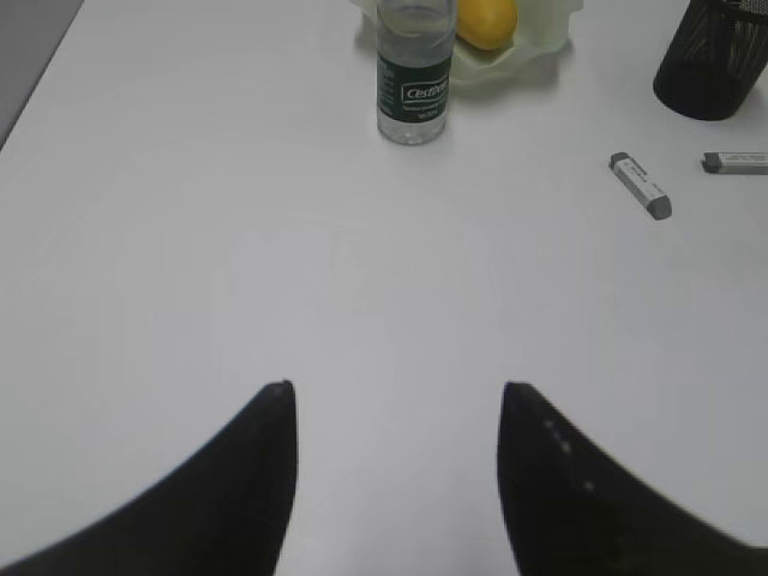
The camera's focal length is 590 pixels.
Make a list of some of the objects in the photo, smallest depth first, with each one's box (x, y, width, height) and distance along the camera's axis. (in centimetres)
clear plastic bottle: [377, 0, 80, 144], 42.3 cm
black mesh cup: [654, 0, 114, 120], 47.8 cm
white bowl: [350, 0, 233, 85], 56.0 cm

